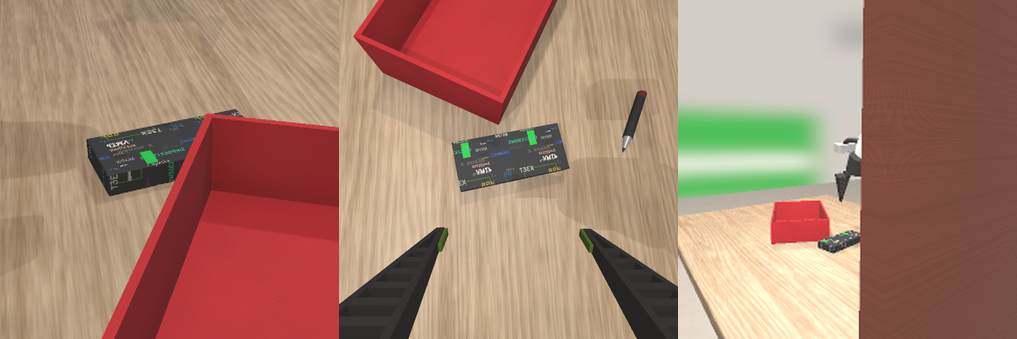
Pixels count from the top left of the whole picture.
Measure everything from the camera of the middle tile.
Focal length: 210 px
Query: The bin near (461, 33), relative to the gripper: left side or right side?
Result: left
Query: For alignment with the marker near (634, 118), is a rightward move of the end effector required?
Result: yes
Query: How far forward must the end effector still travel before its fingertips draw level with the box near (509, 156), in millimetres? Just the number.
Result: 160
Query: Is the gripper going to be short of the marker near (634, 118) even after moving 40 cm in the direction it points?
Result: no
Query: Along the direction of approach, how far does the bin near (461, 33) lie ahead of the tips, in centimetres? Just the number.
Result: 26.2
